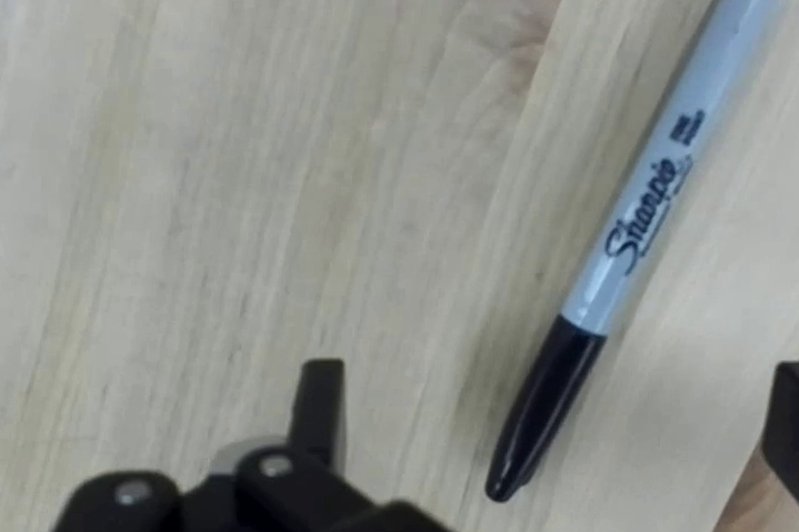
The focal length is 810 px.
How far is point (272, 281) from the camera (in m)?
0.201
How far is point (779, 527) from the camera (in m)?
0.217
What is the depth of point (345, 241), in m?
0.198
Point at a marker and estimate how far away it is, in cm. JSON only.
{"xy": [636, 224], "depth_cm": 18.2}
